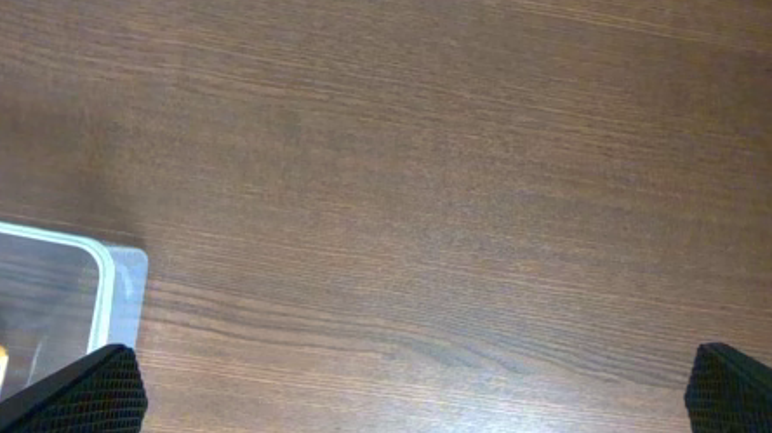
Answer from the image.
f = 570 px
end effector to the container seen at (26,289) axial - 0.241 m.
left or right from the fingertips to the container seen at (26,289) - Left.
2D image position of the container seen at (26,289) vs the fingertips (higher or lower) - Higher.
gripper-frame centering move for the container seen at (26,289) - 0.263 m left and 0.165 m down.
